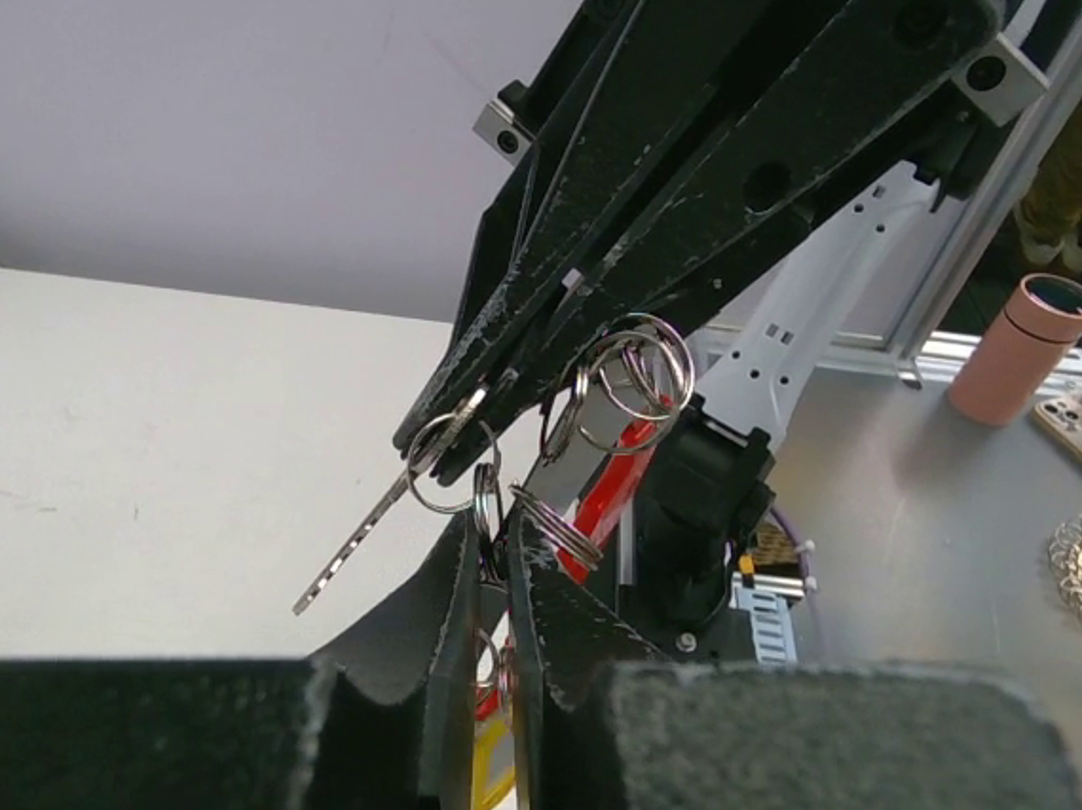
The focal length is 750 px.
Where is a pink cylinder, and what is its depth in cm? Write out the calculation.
Position in the image: (1052, 310)
Opposite edges: (991, 325), (1051, 372)
Apparent size = sqrt((1051 - 991)^2 + (372 - 325)^2) = 76 px
Real size ≈ 6.4 cm
Distance = focal length * real size / apparent size = 750 * 6.4 / 76 = 63.2 cm
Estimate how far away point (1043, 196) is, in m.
1.981
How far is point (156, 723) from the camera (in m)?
0.032
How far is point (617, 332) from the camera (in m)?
0.147
